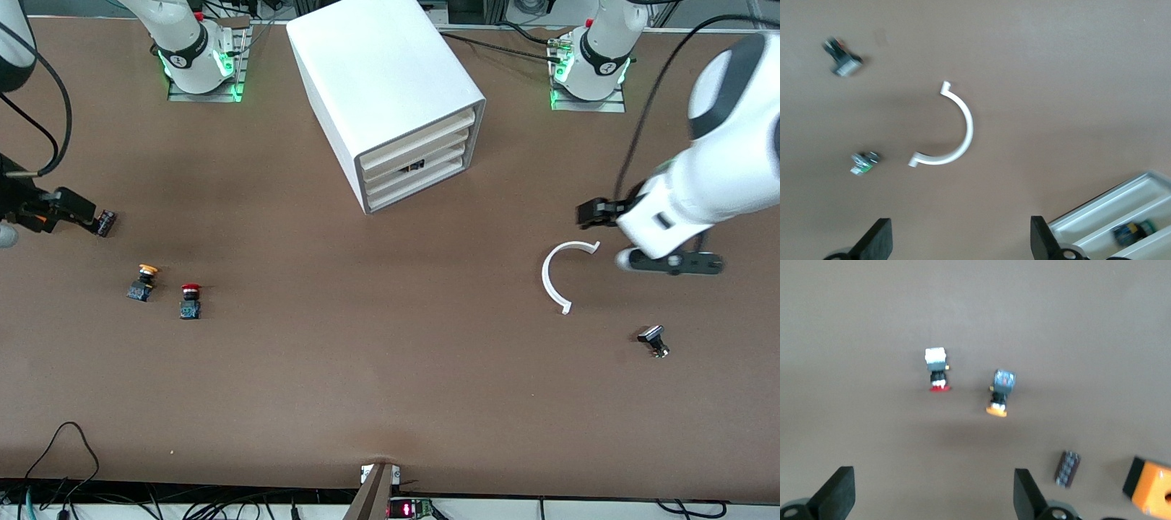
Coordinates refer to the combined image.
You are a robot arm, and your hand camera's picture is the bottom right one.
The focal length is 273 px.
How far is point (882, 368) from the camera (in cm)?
52.2
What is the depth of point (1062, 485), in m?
0.50
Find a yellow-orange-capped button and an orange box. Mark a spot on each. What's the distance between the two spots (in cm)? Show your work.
Yellow-orange-capped button: pixel (1000, 392), depth ≈ 48.9 cm
Orange box: pixel (1155, 488), depth ≈ 45.6 cm
Difference in the image plane ≈ 30.3 cm
Depth difference = 48.9 - 45.6 = 3.3 cm
Distance = sqrt(difference in the image plane^2 + depth difference^2) = sqrt(30.3^2 + 3.3^2) = 30.5 cm
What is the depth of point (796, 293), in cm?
51.6
